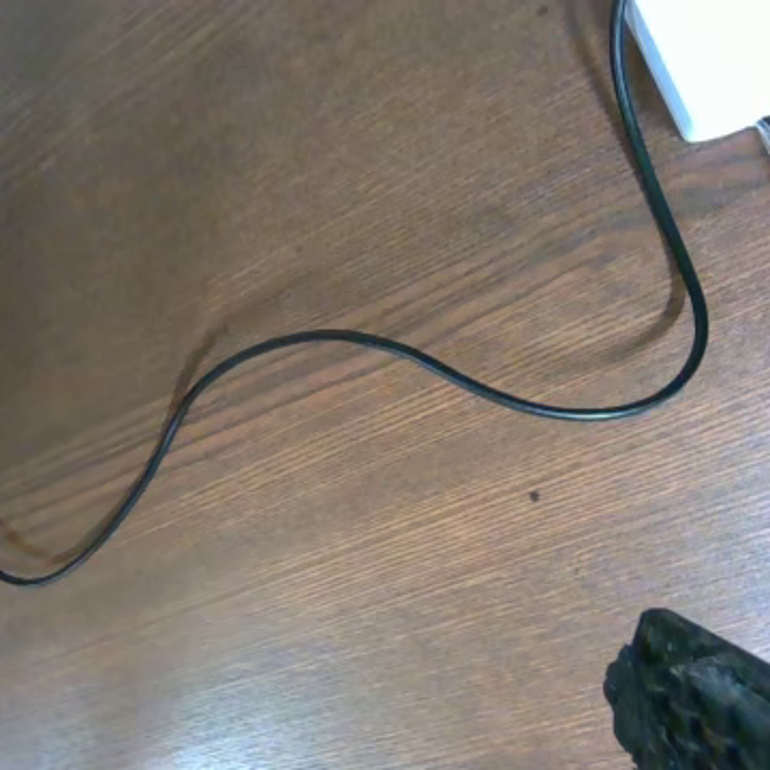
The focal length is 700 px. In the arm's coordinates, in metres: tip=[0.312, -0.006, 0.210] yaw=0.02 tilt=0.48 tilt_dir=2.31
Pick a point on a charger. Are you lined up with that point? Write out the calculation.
Charger: at (743, 54)
Going straight down, the gripper lands at: (470, 429)
Offset right in the picture ≈ 0.093 m
Offset up in the picture ≈ 0.139 m
Picture right, in the arm's axes = (cos(yaw), sin(yaw)) = (cos(0.02), sin(0.02)) = (1.000, 0.020)
Picture up, in the arm's axes = (-sin(yaw), cos(yaw)) = (-0.020, 1.000)
Move = offset right × picture right + offset up × picture up = 0.093 × (1.000, 0.020) + 0.139 × (-0.020, 1.000) = (0.090, 0.141) m
New position = tip + move = (0.312, -0.006) + (0.090, 0.141) = (0.402, 0.135) m
Length of the move = √(0.090² + 0.141²) = 0.167 m
Lined up (within 0.02 m)? 0.167 ≥ 0.02, so no
